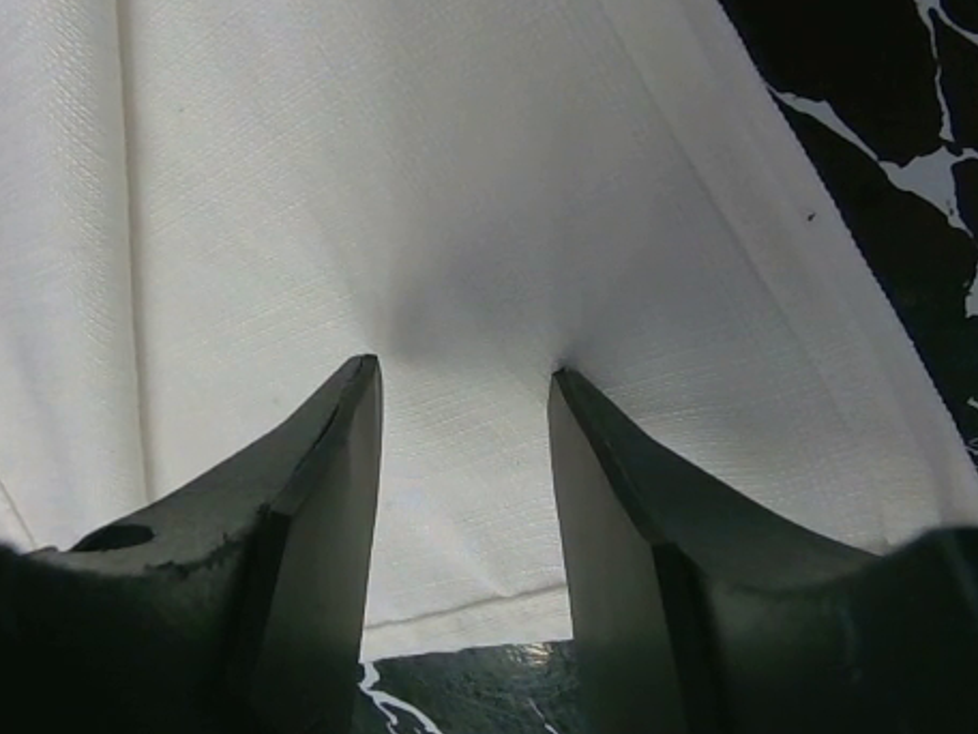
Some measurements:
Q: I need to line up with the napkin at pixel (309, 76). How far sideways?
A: Left 0.9 inches
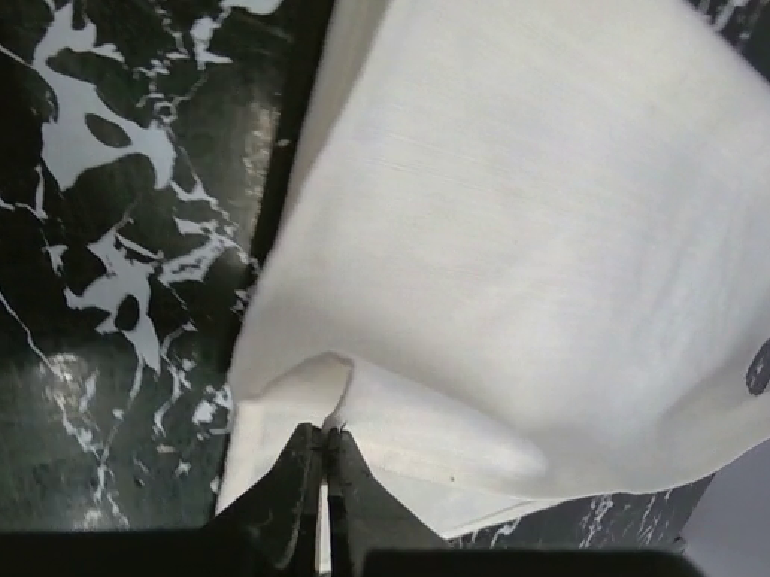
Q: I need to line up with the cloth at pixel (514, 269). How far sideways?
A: Right 2.8 inches
